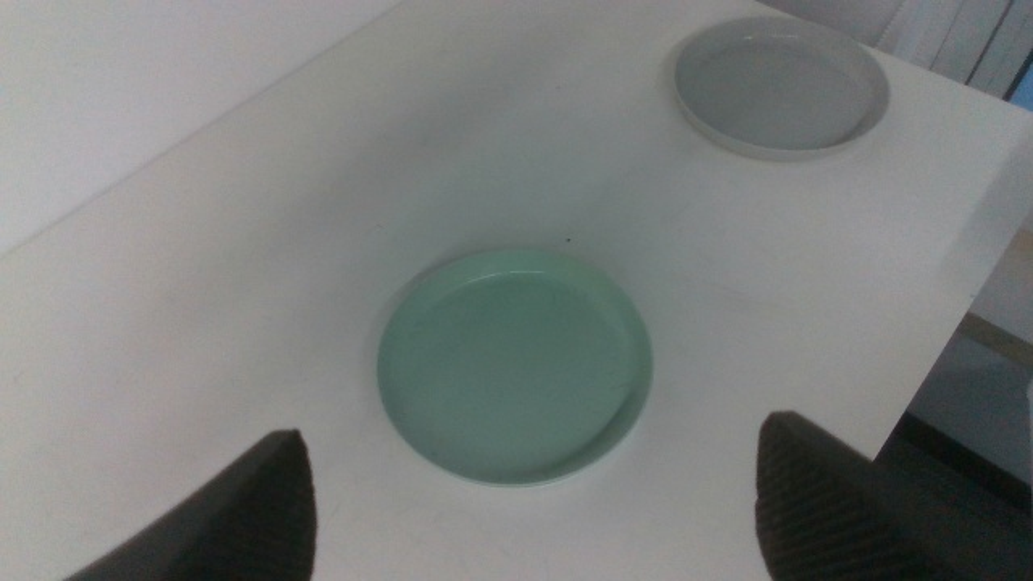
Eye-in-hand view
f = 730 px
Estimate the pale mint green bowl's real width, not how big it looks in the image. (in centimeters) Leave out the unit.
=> 18.7
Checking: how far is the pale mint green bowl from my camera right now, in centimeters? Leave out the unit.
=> 51.6
